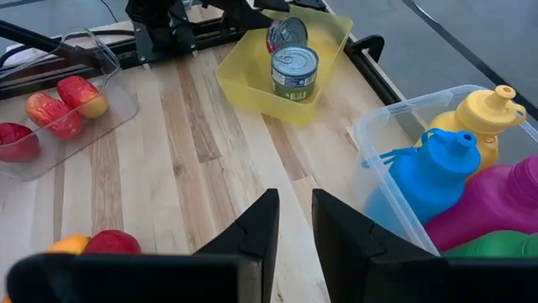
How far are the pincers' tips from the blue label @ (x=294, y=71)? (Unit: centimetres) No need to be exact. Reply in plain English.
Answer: 41 centimetres away.
